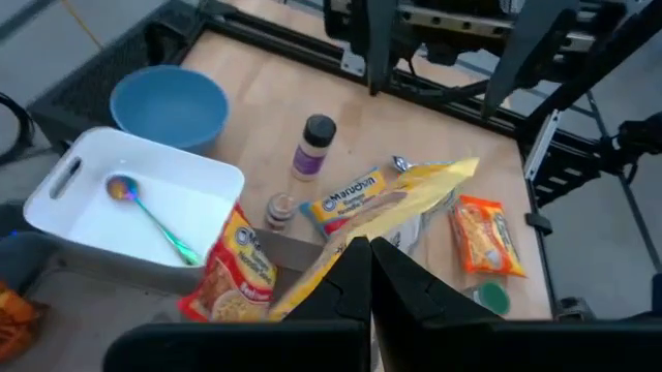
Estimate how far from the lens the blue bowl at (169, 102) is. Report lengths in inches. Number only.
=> 20.1
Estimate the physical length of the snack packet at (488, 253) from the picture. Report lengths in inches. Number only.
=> 5.6
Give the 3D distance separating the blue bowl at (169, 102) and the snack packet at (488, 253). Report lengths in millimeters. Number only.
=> 548
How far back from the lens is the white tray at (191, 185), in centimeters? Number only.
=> 46.9
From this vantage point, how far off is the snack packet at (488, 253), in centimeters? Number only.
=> 52.5
